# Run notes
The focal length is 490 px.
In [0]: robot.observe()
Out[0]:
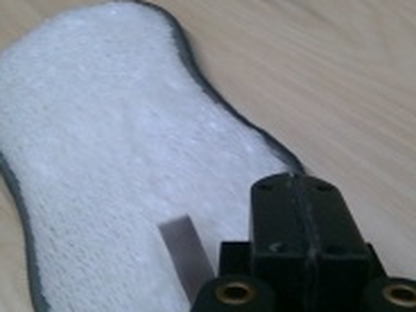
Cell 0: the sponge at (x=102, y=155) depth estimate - 19.3 cm
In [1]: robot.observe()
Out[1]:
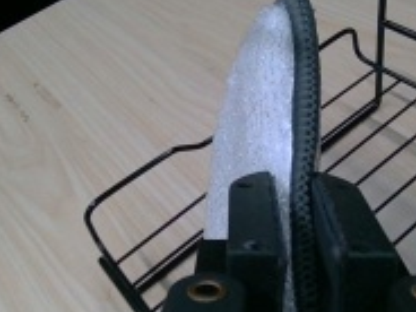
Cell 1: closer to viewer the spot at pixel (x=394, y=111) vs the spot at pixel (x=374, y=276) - the spot at pixel (x=374, y=276)
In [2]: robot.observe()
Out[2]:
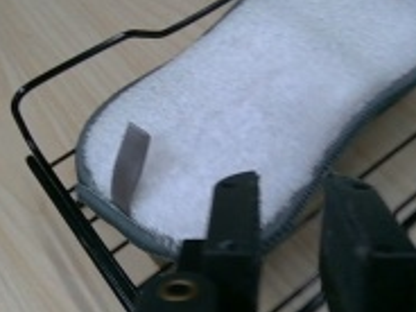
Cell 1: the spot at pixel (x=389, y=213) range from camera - 26.4 cm
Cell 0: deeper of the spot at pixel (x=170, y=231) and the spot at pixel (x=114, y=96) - the spot at pixel (x=114, y=96)
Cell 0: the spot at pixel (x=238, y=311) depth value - 6.6 cm
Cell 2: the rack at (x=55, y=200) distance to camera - 18.6 cm
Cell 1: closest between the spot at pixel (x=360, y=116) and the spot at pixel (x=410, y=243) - the spot at pixel (x=410, y=243)
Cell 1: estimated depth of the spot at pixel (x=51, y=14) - 52.3 cm
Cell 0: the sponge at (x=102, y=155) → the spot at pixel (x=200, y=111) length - 4.1 cm
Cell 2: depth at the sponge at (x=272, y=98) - 18.3 cm
